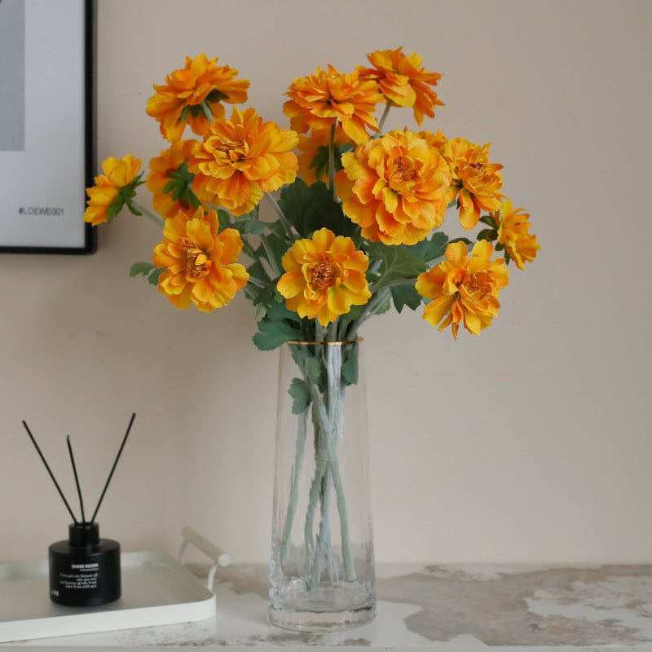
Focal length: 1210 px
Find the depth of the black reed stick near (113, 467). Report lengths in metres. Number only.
1.30
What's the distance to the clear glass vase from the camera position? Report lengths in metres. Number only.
1.24
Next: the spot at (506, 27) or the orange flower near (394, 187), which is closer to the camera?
orange flower near (394, 187)
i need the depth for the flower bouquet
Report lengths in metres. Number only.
1.12
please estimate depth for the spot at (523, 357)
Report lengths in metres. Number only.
1.44
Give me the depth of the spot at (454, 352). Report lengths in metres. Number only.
1.44
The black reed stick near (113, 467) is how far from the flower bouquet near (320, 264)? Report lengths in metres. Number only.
0.35
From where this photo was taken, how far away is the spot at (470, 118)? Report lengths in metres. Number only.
1.42
